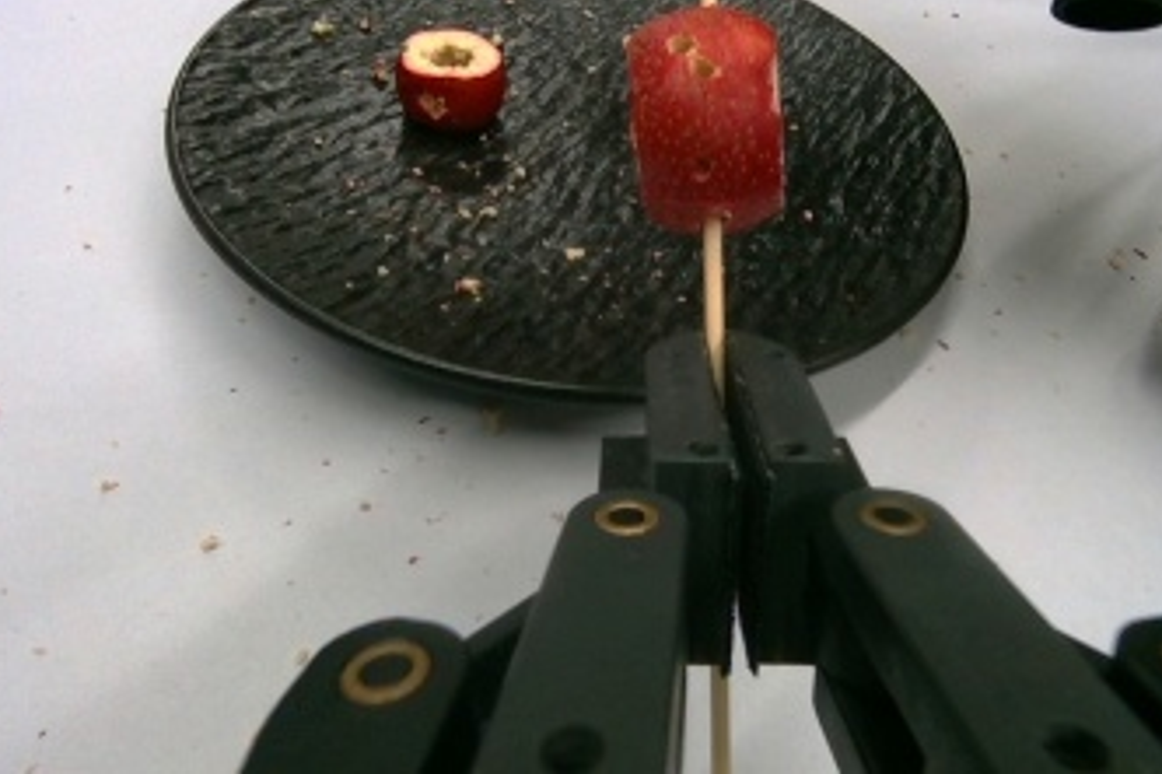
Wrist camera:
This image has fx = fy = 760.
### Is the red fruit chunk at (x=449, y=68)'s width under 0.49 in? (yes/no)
no

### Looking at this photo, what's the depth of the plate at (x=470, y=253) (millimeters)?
176 mm

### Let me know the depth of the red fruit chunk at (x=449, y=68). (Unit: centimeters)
19.8 cm

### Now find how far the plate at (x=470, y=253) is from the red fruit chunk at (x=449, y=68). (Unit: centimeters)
5.6 cm

